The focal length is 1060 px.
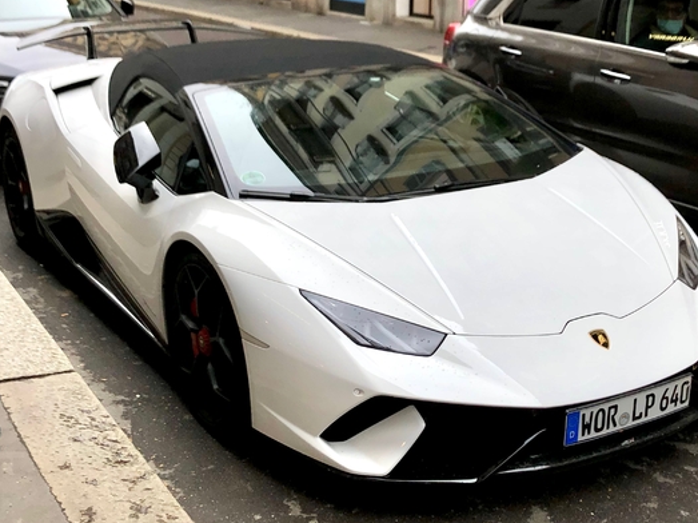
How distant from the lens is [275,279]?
3.34 m

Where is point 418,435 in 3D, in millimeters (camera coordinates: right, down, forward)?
(201, 504, 3068)

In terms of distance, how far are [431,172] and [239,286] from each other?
0.94 m

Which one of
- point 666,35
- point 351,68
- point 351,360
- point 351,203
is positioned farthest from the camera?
point 666,35

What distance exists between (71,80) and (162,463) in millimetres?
2447

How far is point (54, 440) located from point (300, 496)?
3.02ft

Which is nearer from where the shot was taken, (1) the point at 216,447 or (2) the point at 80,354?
(1) the point at 216,447

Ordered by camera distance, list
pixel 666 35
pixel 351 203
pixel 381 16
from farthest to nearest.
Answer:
pixel 381 16
pixel 666 35
pixel 351 203

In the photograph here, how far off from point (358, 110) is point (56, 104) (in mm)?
1811

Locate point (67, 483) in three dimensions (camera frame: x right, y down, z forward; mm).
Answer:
(-905, 714, 3427)

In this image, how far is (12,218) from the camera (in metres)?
6.04

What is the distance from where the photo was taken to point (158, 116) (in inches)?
174

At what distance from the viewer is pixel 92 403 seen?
13.1 ft

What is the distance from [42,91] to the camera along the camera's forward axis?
5405 millimetres

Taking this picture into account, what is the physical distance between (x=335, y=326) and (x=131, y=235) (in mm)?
1406

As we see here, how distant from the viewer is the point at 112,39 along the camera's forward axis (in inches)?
303

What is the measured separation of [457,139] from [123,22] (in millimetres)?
4869

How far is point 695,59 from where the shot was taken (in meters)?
5.43

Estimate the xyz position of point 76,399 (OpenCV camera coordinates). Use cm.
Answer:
(-102, 52, 400)

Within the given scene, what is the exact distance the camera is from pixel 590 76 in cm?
617

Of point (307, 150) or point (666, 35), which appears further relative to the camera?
point (666, 35)

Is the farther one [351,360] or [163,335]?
[163,335]

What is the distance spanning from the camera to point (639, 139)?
591 centimetres
